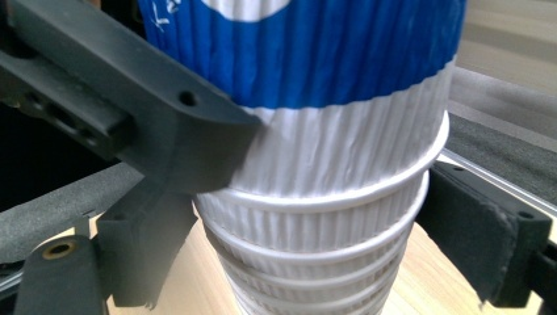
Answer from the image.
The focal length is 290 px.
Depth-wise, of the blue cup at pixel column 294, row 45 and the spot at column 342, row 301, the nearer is the blue cup at pixel column 294, row 45.
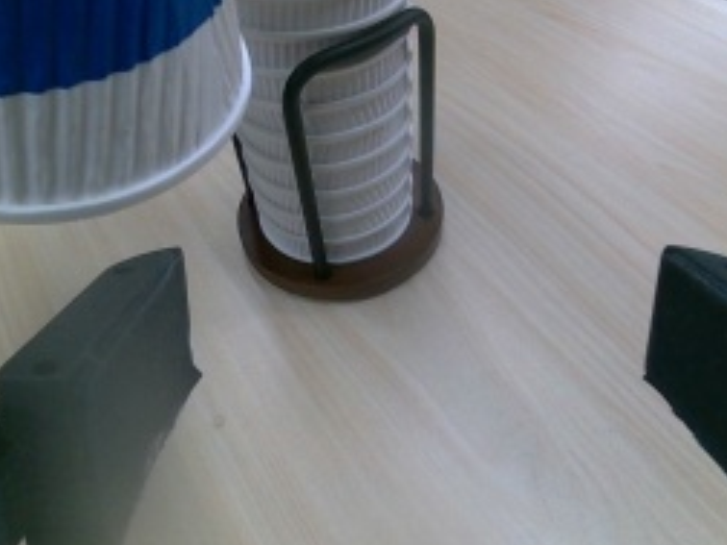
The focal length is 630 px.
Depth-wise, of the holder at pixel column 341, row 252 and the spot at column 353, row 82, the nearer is the spot at column 353, row 82.
